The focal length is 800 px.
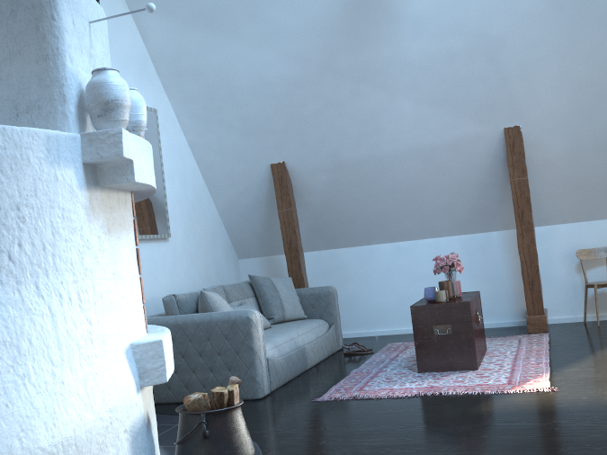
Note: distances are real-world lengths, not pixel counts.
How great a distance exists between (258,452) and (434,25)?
413 cm

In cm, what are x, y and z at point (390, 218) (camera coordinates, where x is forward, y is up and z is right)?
(817, 10, 88)

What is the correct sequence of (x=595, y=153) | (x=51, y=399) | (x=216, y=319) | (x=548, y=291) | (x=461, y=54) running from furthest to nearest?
(x=548, y=291)
(x=595, y=153)
(x=461, y=54)
(x=216, y=319)
(x=51, y=399)

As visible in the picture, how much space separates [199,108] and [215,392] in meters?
4.44

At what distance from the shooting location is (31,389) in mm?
2782

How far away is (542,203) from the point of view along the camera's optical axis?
25.6 ft

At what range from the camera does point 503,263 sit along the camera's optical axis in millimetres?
8075

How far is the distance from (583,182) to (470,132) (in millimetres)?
1159

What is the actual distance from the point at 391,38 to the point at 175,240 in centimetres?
265

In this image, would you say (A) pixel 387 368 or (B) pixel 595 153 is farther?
(B) pixel 595 153

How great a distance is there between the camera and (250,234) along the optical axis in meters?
8.59

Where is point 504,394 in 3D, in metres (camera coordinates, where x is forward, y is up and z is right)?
(4.84, -0.99, 1.19)

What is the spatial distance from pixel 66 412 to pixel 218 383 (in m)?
2.65

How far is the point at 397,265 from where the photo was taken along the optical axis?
8.37 metres

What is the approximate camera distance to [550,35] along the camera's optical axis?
6673 millimetres

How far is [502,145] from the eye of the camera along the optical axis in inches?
292

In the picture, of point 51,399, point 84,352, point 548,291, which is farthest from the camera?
point 548,291

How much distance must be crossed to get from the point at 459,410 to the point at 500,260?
3.79 meters

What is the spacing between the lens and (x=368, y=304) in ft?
27.7

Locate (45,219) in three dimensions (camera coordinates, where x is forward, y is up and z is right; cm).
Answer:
(311, 3, -103)

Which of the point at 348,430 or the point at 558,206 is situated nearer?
the point at 348,430

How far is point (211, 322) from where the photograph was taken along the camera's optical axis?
18.1 feet

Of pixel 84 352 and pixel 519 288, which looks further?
pixel 519 288
